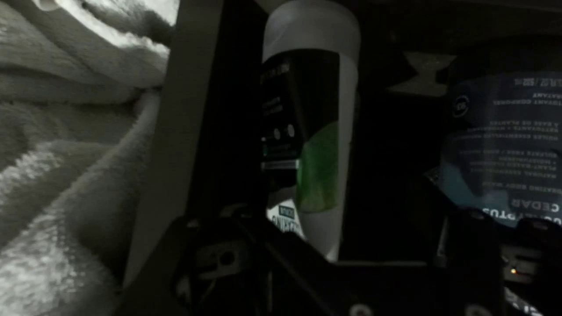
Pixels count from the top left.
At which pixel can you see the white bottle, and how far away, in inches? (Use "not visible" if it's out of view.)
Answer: (344,105), 5 in
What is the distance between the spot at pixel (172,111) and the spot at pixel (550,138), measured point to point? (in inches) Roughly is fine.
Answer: 6
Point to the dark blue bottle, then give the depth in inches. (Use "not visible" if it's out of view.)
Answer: (504,145), 5 in
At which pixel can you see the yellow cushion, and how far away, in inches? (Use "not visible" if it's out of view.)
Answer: not visible
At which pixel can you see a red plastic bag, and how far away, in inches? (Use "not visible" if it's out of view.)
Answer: not visible
